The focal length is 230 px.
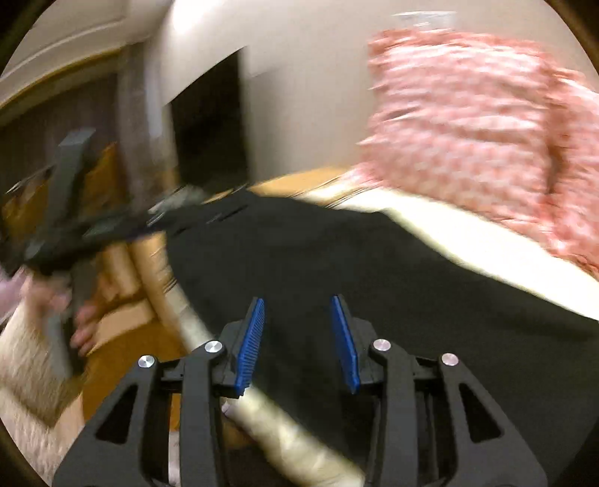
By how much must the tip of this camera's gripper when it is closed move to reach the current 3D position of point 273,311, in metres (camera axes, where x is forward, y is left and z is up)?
(0.038, 0.020, -0.014)

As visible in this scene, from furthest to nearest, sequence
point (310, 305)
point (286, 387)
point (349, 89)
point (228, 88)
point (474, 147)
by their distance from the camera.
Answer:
point (228, 88)
point (349, 89)
point (474, 147)
point (310, 305)
point (286, 387)

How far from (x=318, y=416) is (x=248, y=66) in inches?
47.29

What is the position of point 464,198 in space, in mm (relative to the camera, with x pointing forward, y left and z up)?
(350, -315, 85)

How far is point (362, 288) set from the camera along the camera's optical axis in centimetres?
18.6

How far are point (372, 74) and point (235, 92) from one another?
49.2cm

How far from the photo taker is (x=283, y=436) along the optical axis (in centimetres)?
9.3

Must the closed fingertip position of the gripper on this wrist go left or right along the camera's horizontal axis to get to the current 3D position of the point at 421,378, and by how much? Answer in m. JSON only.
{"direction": "right", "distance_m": 0.038}

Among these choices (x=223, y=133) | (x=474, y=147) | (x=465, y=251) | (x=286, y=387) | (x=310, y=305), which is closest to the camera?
(x=286, y=387)

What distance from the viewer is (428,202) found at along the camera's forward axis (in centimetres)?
39.0

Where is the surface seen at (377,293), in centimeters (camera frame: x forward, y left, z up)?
(18.0, -6.6, -4.1)

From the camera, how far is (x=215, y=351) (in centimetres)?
7.2

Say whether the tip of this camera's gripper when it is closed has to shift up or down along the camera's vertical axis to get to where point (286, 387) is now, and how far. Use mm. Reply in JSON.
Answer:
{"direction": "down", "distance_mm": 48}

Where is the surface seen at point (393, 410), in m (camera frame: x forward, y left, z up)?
(0.044, -0.025, -0.043)

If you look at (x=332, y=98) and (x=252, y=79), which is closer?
(x=332, y=98)

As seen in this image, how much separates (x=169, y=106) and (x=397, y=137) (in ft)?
5.10

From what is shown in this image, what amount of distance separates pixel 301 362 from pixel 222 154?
95.8 centimetres

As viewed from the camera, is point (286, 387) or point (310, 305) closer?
point (286, 387)

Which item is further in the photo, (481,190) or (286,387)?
(481,190)

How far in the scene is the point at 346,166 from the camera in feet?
2.31

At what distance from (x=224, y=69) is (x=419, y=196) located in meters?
0.85

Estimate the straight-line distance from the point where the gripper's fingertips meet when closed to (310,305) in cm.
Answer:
4.2

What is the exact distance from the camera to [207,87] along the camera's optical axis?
0.81 meters

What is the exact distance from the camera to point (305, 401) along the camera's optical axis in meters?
0.11

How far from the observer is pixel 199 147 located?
1.04 meters

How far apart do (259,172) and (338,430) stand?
1.08m

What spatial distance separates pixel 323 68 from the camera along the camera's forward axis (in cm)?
60.8
